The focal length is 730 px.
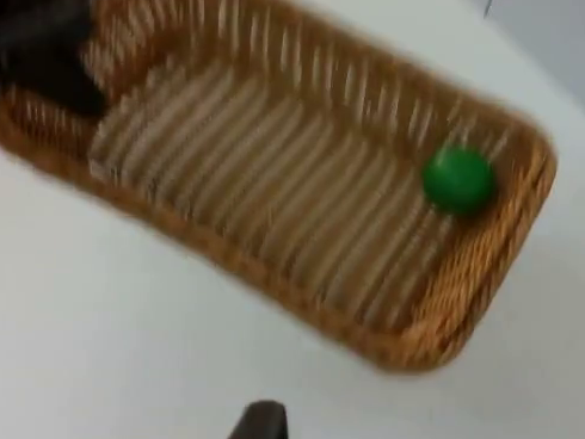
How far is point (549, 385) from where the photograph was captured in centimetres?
55.7

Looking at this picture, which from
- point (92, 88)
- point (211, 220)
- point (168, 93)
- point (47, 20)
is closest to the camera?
point (47, 20)

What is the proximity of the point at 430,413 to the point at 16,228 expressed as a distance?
1.215ft

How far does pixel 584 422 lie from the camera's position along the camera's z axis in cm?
54.3

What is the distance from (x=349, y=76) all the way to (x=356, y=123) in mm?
35

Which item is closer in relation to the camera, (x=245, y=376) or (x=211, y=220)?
(x=211, y=220)

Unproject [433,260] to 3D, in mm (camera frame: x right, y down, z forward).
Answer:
(94, 27, 477)

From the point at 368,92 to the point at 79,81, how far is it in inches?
7.57

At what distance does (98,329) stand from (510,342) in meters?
0.327

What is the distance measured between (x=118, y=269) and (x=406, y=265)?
25.2 cm

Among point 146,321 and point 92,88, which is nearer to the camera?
point 92,88

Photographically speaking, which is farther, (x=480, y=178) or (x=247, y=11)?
(x=247, y=11)

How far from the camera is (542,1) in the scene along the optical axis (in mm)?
680

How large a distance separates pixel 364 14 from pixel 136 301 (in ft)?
1.263

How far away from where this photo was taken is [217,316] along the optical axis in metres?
0.582

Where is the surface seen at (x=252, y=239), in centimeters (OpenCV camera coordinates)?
(-2.7, 1.3, 48.2)

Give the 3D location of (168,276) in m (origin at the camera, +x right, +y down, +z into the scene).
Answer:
(-0.101, 0.047, 0.600)

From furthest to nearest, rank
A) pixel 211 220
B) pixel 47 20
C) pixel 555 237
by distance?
pixel 555 237 → pixel 211 220 → pixel 47 20

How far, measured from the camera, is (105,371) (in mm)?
557

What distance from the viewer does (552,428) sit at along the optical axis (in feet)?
1.770

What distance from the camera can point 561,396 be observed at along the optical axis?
553mm

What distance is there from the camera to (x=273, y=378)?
556 millimetres

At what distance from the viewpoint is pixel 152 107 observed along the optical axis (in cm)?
51.3
